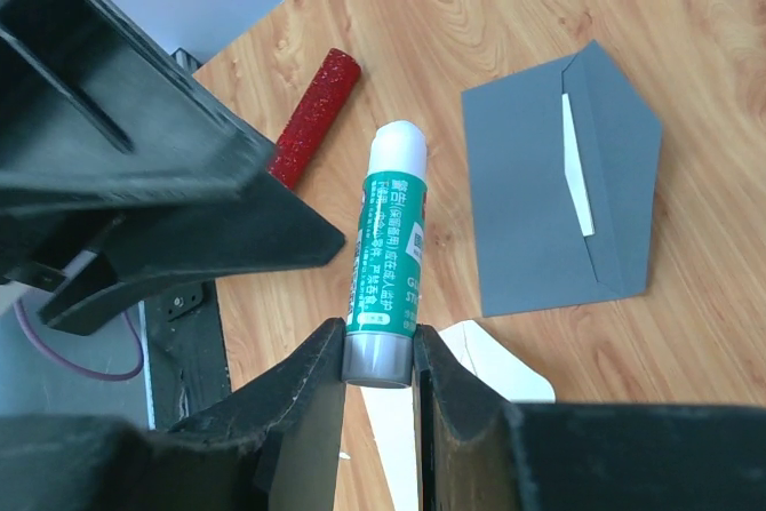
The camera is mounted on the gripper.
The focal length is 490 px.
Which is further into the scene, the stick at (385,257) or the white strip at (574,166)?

The white strip.

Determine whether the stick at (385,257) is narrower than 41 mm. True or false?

True.

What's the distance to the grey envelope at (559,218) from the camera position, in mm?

398 mm.

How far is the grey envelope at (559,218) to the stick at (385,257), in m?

0.300 m.

